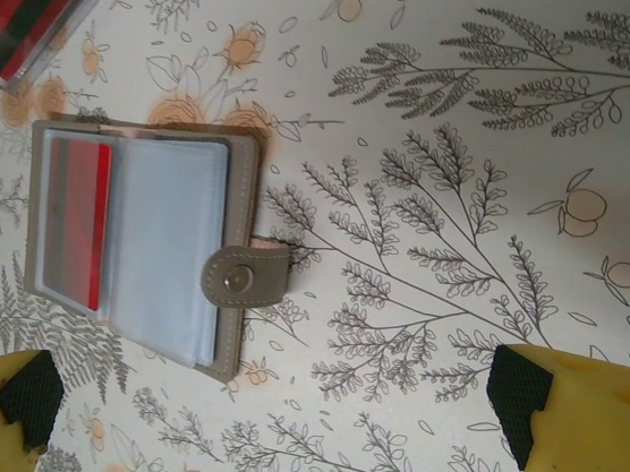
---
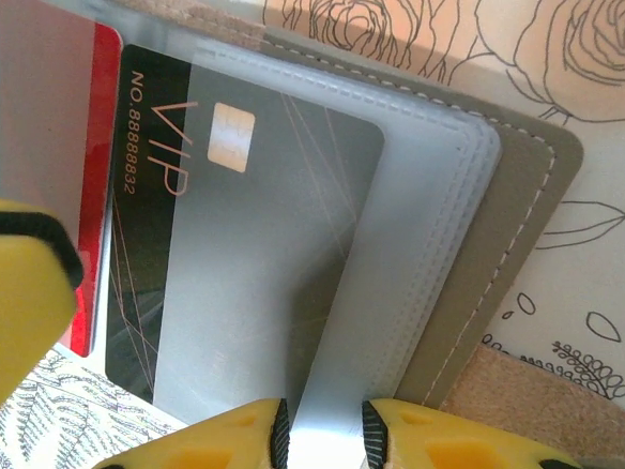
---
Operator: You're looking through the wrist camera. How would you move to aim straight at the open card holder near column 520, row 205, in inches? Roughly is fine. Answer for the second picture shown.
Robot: right 1, up 2
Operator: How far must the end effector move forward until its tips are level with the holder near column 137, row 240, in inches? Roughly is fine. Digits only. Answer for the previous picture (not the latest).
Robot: 4
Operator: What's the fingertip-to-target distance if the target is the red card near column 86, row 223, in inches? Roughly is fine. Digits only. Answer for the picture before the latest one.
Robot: 7
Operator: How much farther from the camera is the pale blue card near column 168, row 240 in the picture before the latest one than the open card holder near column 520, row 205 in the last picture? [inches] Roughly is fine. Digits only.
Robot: 5
